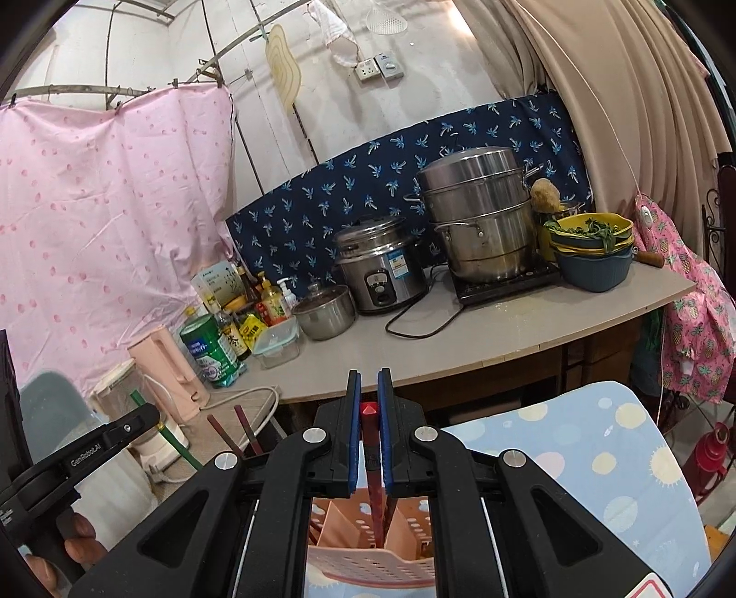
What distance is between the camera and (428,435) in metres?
0.076

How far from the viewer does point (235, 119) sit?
998 mm

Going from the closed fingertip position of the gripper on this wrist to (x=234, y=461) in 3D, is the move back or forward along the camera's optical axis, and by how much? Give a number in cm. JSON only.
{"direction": "back", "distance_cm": 6.6}

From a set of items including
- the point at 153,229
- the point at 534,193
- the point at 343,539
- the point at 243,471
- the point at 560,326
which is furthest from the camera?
the point at 153,229

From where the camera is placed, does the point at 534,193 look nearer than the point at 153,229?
Yes

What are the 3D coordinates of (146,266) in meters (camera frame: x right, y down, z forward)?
(-0.714, -0.138, 0.700)

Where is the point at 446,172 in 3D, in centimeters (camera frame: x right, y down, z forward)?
(17.6, -31.5, 58.7)

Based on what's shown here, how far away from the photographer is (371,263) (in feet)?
2.569

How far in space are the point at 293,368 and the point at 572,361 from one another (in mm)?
746

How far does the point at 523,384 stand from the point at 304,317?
24.93 inches

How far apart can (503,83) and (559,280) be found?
2.687 ft

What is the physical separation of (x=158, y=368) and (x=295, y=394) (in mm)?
355

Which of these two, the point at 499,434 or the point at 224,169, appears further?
the point at 224,169

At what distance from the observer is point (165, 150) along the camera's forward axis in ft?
2.419

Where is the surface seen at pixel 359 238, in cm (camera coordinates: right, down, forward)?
(-2.8, -19.6, 77.6)

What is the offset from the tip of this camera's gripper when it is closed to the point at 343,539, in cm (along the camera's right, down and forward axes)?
(-2.8, 20.1, 9.3)

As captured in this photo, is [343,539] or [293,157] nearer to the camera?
[343,539]

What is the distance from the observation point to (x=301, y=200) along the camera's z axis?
1.021 metres

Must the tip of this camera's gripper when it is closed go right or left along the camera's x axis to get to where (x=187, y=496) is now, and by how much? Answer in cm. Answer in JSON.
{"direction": "left", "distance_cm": 4.6}

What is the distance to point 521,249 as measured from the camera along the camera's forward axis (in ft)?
2.042

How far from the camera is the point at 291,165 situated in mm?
1069

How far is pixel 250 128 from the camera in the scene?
39.88 inches

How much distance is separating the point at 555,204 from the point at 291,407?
3.063 feet

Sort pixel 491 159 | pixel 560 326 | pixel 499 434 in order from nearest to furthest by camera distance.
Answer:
pixel 499 434
pixel 560 326
pixel 491 159

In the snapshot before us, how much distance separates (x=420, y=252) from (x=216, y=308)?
763 millimetres

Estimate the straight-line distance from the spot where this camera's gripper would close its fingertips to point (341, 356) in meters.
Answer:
0.592

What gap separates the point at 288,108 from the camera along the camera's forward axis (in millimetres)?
787
